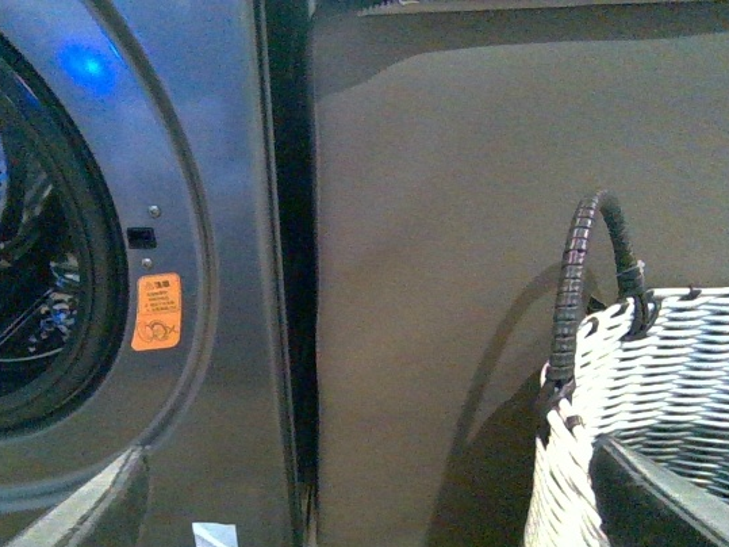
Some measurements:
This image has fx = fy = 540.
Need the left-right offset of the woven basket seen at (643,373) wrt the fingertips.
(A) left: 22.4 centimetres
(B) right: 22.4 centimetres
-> B
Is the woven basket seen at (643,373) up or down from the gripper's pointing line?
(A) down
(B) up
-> A
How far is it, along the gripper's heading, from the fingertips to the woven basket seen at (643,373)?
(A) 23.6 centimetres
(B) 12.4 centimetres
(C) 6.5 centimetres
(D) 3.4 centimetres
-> A
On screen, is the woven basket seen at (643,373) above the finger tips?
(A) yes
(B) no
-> A
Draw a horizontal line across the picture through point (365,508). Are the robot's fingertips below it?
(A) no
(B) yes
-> A
